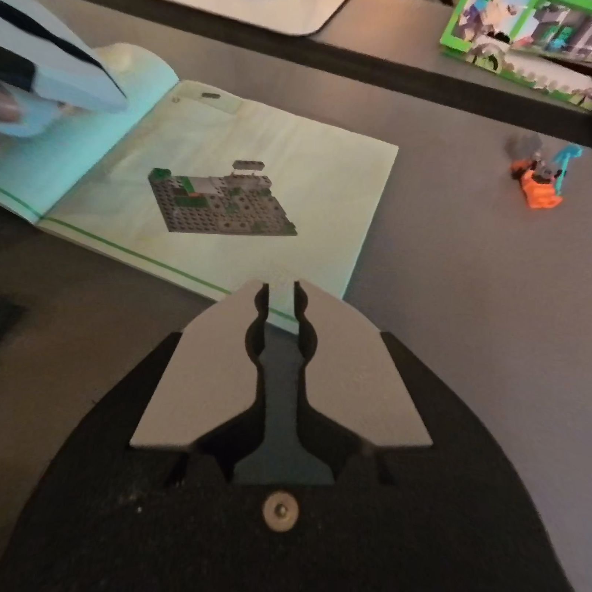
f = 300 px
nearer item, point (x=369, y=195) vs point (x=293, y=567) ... point (x=293, y=567)
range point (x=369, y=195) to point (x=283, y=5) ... 28 cm
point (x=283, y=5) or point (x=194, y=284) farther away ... point (x=283, y=5)
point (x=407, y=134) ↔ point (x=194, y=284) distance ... 21 cm
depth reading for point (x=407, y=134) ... 25 cm
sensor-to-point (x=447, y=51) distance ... 31 cm
